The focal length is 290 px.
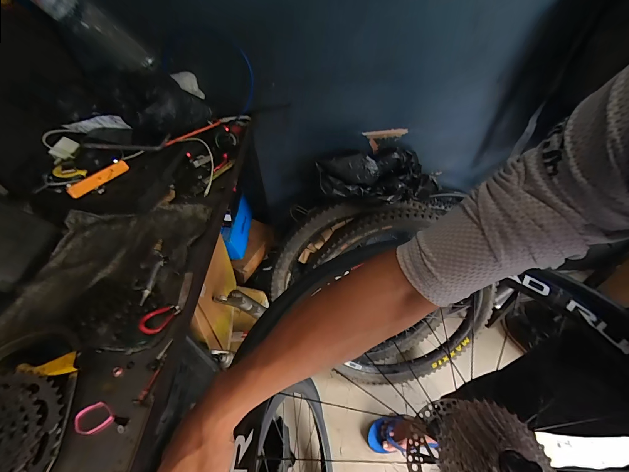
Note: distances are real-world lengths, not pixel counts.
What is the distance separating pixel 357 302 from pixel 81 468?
13.32 inches

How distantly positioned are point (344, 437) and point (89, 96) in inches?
47.12

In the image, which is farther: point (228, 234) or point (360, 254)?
point (228, 234)

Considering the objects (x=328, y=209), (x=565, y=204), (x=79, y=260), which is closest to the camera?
(x=565, y=204)

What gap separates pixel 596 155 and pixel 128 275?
0.572 meters

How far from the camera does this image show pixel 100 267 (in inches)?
19.16

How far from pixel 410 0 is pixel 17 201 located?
2.663ft

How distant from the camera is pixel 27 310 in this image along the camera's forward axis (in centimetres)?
42.7

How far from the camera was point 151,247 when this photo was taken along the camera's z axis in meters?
0.490

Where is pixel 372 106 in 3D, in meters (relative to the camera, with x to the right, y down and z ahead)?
(0.191, -0.430, 0.952)

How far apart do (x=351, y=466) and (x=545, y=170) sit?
1.097m

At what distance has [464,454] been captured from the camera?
1.063ft

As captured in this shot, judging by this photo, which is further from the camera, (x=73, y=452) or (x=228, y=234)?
(x=228, y=234)

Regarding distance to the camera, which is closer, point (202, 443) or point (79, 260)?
point (202, 443)

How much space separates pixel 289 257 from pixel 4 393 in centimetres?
66.8

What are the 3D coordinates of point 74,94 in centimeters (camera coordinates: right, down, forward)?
(-46.4, -27.3, 55.5)

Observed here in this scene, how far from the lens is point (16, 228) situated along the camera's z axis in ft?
1.529

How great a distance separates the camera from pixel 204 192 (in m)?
0.607

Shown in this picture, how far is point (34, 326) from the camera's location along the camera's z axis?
0.405m

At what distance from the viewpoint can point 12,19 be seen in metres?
0.558

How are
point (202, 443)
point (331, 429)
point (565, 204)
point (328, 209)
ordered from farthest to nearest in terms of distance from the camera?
point (331, 429)
point (328, 209)
point (202, 443)
point (565, 204)

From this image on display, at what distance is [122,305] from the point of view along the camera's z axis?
419 millimetres

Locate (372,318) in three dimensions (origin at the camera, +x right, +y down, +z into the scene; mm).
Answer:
(61, 86, 300)
